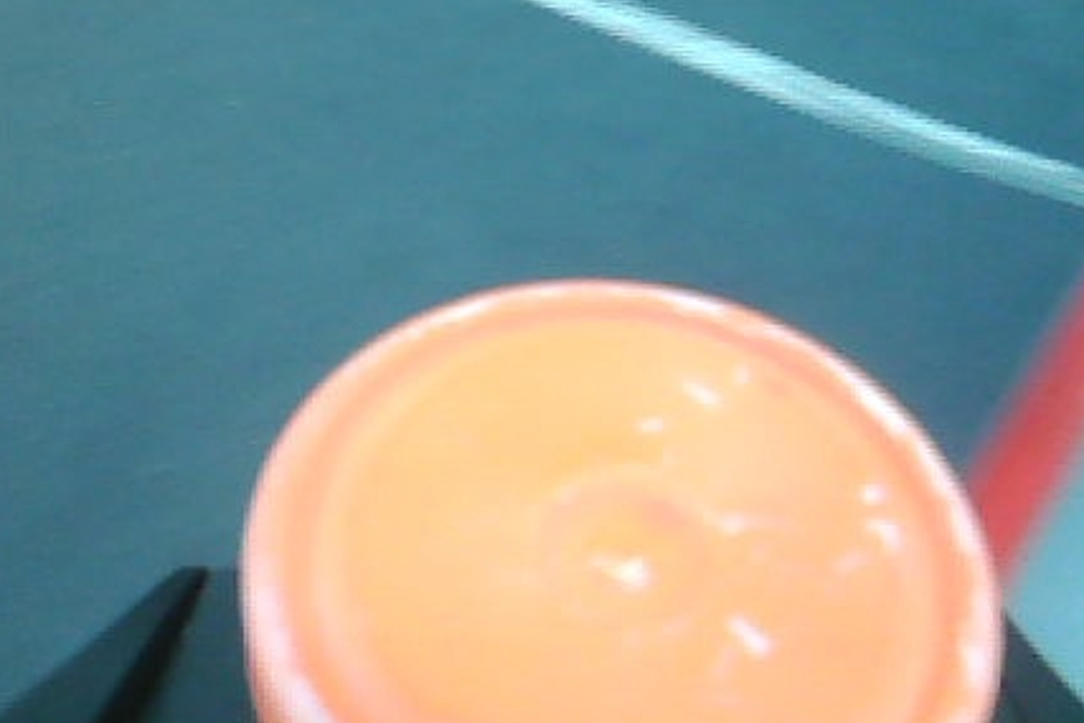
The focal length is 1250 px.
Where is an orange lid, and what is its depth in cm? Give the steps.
Pixel: (620, 574)
Endpoints: (244, 616), (1001, 616)
Size in pixels = 1001 - 244 = 757 px
True size: about 5.0 cm
Depth = focal length * true size / size in pixels = 1250 * 5.0 / 757 = 8.3 cm
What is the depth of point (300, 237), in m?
0.621
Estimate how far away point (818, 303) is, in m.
0.588
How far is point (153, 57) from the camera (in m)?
0.729
